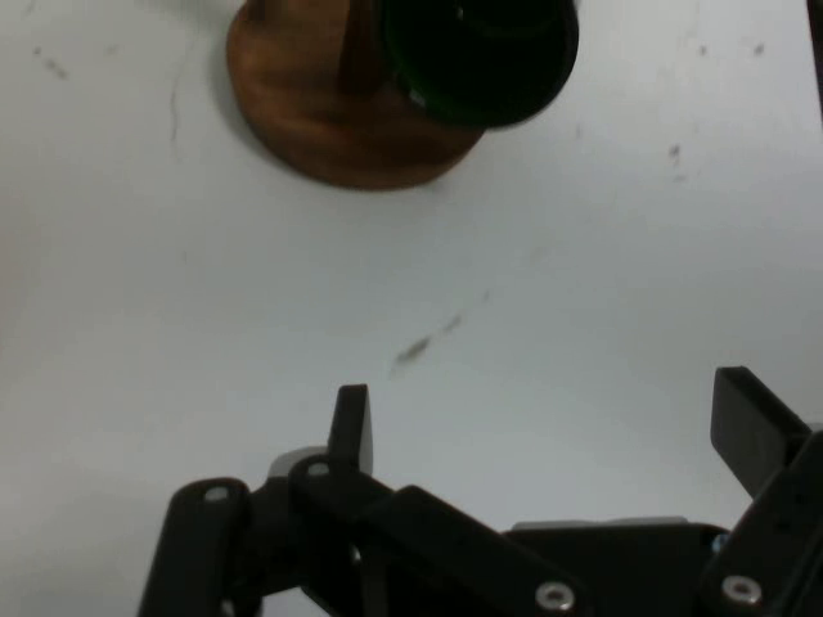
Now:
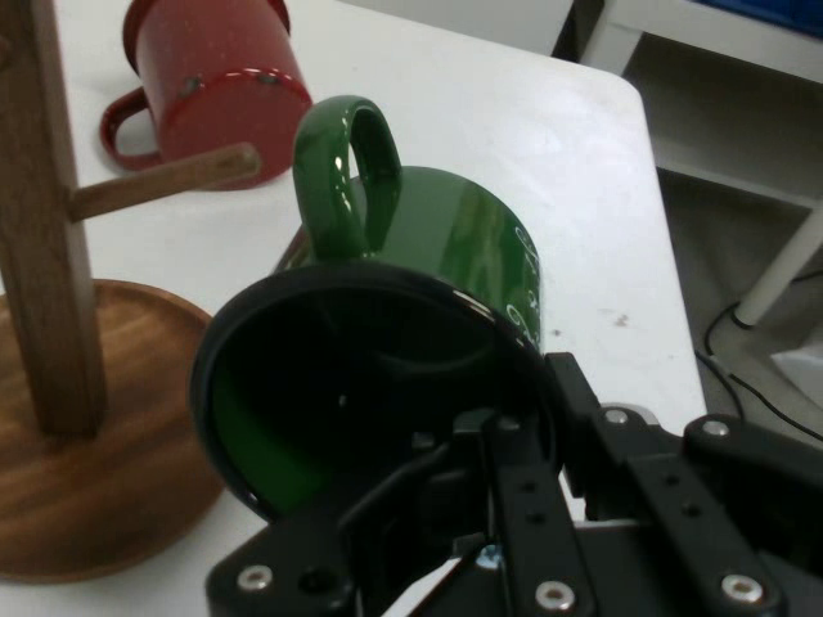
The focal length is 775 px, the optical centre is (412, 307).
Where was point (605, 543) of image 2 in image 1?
on the gripper
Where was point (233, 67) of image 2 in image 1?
out of view
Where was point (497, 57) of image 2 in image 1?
out of view
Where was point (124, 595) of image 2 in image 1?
[380, 195]
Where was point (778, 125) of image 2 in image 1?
out of view
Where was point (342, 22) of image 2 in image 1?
out of view
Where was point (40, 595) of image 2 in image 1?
[324, 186]
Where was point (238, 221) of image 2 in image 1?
out of view
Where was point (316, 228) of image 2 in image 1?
out of view
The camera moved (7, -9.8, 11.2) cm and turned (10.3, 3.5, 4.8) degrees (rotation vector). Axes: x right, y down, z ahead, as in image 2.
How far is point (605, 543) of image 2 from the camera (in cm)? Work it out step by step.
In image 1: it moves with the camera, so can't triangulate
Estimated depth ~ 11.6 cm
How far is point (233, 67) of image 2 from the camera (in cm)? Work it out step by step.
In image 1: out of view, so can't triangulate
Estimated depth ~ 40.0 cm
